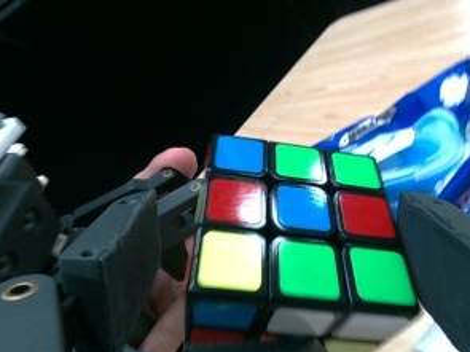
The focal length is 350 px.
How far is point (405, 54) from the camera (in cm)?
38.1
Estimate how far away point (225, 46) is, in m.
1.12
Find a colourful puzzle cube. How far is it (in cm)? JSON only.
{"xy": [293, 298], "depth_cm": 9.2}
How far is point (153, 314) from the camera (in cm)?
16.8
